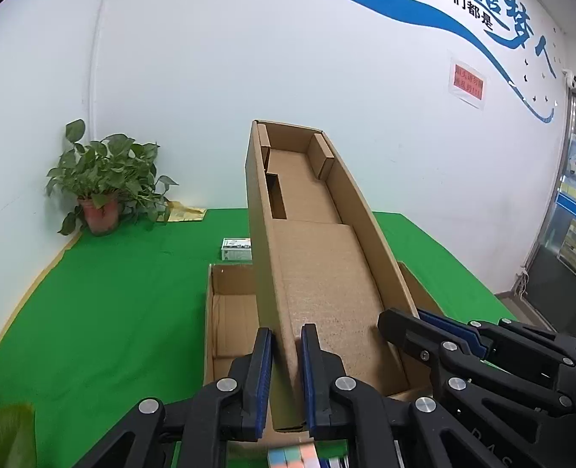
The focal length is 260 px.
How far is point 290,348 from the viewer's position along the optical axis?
104mm

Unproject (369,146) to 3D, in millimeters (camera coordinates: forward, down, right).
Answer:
(996, -368, 333)

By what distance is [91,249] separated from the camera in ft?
2.257

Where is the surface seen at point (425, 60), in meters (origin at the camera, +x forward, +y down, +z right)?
(0.857, -0.802, 0.602)

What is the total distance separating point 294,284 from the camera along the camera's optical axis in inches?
6.49

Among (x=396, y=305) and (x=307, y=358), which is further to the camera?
(x=396, y=305)

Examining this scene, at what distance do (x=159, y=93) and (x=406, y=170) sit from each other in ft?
3.484

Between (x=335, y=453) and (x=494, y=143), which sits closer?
(x=335, y=453)

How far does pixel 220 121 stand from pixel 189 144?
0.138 metres

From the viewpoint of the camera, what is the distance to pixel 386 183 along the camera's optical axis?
1090 millimetres

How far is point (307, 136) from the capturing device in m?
0.290

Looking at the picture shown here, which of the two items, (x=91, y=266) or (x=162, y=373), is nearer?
(x=162, y=373)

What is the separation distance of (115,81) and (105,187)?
43.3 cm

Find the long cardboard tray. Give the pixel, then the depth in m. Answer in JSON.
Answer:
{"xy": [315, 276], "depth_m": 0.172}

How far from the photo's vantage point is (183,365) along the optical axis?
1.313 feet

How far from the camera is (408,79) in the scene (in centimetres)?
88.9

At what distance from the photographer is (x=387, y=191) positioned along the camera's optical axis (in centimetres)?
110.9

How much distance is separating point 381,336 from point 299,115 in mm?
896
